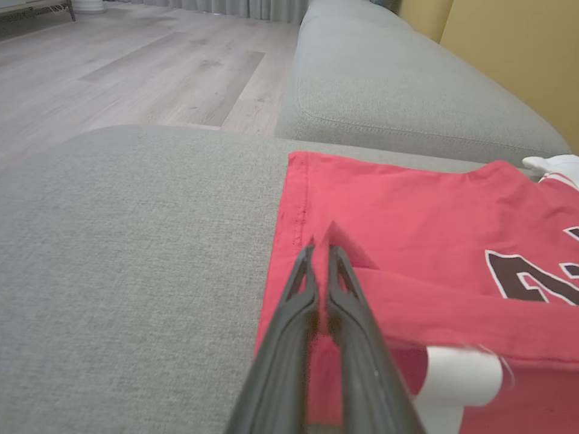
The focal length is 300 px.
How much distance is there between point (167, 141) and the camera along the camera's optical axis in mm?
313

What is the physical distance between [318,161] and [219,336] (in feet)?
0.56

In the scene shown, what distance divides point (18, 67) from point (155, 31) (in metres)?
1.09

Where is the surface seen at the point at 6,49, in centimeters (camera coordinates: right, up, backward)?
(-155.9, 92.7, -172.0)

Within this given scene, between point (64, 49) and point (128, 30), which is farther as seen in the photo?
point (128, 30)

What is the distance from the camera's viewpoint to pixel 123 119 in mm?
1152

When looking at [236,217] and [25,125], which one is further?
[25,125]

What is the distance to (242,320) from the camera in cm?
15.1

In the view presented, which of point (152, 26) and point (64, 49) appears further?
point (152, 26)

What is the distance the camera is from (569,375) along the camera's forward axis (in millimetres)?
94

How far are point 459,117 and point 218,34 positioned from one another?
2436mm

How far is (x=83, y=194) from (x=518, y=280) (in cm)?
31.1

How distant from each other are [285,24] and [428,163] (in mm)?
3399

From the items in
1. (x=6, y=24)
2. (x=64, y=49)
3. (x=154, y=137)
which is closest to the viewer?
(x=154, y=137)

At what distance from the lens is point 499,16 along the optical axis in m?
0.84

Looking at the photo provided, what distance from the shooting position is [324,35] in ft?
2.90

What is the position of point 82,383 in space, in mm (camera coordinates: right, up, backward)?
(-88, -71, -129)

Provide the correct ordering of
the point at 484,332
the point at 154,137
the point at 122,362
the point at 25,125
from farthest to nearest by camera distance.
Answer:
1. the point at 25,125
2. the point at 154,137
3. the point at 122,362
4. the point at 484,332

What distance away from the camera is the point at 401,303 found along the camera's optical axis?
103 mm

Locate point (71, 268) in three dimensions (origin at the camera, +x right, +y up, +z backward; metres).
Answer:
(-0.124, -0.030, -0.177)

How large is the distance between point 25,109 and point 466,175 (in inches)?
58.76

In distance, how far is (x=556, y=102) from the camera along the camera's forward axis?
589mm

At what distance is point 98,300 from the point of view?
0.16m
